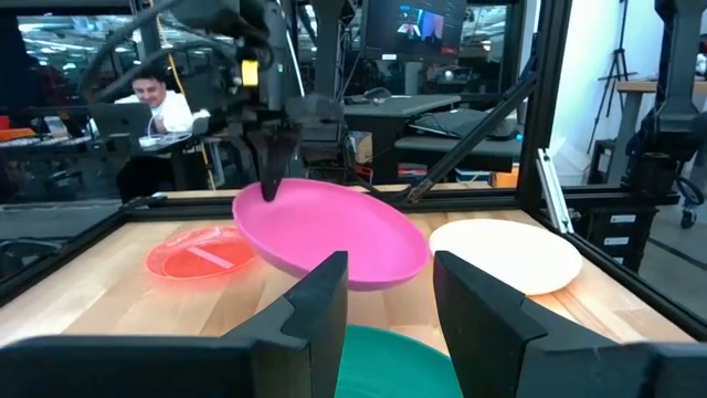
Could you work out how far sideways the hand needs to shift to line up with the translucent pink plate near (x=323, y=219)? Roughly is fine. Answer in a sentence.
To line the gripper up with the translucent pink plate near (x=323, y=219), it needs to move 2 in to the left.
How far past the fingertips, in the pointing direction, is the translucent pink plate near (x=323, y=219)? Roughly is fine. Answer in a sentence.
Along where the gripper points, the separation between its tips and the translucent pink plate near (x=323, y=219) is 11 in.
